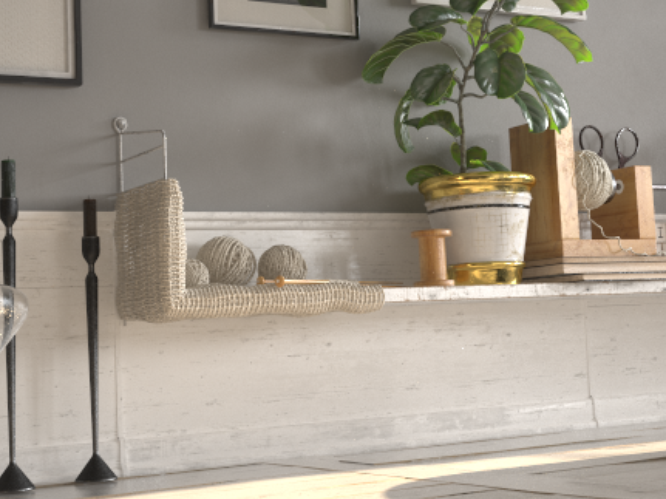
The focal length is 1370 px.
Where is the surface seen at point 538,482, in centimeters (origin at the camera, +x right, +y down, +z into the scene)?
(37, 42, 245)

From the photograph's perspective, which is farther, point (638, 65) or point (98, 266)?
point (638, 65)

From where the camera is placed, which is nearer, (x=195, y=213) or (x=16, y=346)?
(x=16, y=346)

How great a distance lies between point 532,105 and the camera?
3.34 metres

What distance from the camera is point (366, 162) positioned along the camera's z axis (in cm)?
354

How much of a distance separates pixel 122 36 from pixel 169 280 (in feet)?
2.22

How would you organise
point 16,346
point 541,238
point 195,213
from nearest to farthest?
point 16,346, point 195,213, point 541,238

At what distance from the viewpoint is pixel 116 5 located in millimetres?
3244

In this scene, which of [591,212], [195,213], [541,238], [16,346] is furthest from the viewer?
[591,212]

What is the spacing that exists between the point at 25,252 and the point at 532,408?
1430 millimetres

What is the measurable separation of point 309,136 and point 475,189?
0.45m

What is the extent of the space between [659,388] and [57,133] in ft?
6.18

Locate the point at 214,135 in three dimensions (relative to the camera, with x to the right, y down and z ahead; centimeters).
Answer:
(-29, -28, 334)

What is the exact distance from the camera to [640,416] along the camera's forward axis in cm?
388

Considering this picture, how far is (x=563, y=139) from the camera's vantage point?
3.53 metres

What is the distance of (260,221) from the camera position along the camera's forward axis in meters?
3.36

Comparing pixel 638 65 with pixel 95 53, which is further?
pixel 638 65

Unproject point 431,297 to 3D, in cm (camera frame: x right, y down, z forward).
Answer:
(24, 11, 324)

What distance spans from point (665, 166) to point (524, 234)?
0.84m

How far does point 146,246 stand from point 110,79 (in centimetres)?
47

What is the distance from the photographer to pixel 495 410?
365 cm

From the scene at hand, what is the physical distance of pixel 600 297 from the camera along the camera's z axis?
3.76m

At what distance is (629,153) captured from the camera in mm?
3973
